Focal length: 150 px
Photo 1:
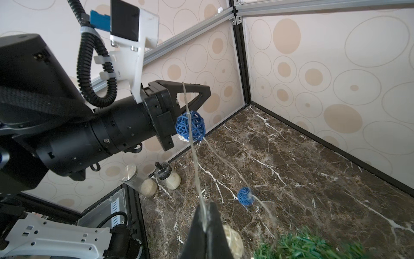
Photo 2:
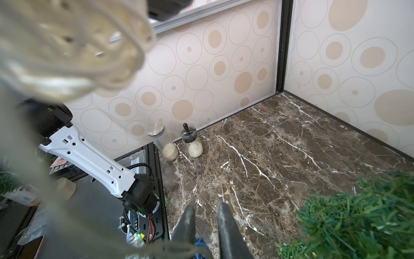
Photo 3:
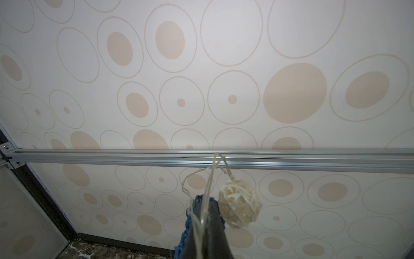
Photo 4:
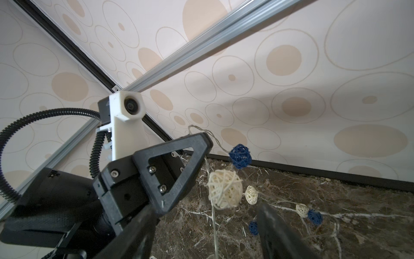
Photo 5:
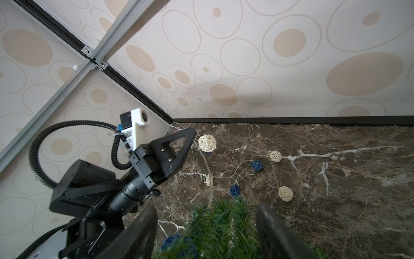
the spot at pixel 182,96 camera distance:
62.1 cm
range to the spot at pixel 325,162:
33.3 cm
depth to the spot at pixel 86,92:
58.2 cm
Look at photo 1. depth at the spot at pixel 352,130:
47.0 cm
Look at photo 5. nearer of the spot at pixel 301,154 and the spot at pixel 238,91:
the spot at pixel 301,154
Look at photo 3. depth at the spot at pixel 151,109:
34.3 cm
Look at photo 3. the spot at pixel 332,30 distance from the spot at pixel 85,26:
44.6 cm
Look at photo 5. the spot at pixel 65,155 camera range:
54.1 cm
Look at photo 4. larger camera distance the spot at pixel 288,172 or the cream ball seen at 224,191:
the spot at pixel 288,172
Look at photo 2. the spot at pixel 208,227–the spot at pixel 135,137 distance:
49.2 cm
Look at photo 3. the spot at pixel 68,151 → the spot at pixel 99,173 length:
10.7 cm
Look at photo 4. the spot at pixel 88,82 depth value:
60.0 cm
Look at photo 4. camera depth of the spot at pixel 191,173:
13.6 cm
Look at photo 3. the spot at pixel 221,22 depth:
24.6 cm
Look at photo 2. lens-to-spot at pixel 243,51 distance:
65.1 cm
